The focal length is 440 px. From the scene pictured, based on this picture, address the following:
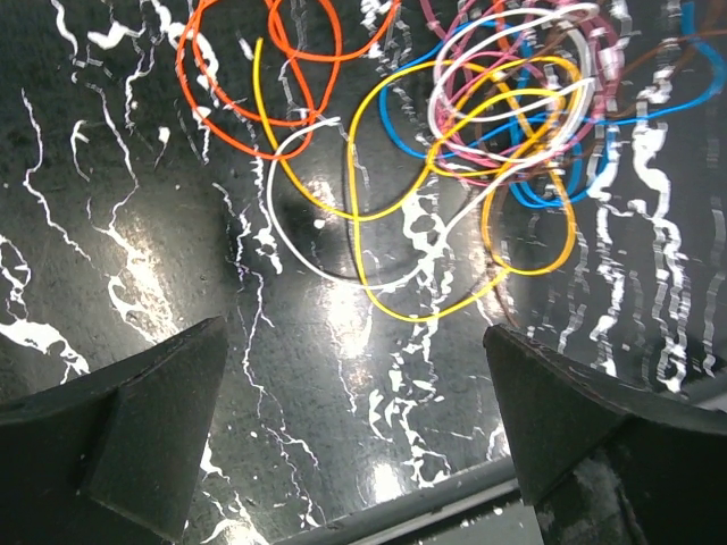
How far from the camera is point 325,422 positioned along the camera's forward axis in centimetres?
27.7

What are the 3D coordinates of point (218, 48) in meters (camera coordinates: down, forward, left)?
(-0.113, 0.218, 0.073)

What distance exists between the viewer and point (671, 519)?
6.5cm

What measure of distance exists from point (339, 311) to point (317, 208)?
0.062m

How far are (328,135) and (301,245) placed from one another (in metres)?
0.062

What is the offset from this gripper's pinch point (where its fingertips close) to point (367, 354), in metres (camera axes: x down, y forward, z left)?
(0.029, 0.126, -0.003)

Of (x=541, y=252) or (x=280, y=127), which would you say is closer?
(x=280, y=127)

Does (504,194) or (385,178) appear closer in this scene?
(385,178)

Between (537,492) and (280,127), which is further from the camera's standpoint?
(280,127)

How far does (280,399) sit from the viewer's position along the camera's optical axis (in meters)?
0.266

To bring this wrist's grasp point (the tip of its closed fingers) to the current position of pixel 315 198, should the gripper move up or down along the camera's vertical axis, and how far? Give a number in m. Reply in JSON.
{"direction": "up", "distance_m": 0.063}

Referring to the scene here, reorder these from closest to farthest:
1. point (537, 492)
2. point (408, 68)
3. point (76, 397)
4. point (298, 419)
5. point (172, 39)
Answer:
point (76, 397)
point (537, 492)
point (172, 39)
point (408, 68)
point (298, 419)

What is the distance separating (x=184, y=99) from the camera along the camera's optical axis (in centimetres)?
21.9

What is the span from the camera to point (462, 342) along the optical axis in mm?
291

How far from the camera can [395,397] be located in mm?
287

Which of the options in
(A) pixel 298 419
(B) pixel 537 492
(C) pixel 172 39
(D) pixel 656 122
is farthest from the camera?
(D) pixel 656 122

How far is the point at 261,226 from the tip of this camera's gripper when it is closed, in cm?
11.7

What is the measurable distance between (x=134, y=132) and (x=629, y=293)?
1.093ft

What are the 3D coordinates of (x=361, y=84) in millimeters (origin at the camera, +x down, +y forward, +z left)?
(-104, 239, 2)

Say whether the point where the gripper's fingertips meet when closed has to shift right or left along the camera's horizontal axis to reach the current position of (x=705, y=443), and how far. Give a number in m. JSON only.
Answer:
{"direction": "right", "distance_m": 0.046}

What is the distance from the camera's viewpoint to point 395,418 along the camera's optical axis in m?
0.290

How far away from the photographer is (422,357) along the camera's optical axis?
0.285m

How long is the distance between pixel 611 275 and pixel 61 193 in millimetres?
339

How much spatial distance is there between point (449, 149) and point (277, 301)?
133mm

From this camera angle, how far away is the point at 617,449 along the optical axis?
0.247 ft

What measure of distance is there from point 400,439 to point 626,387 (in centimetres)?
22.3

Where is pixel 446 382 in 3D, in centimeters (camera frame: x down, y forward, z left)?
(7.0, 29.5, -5.4)
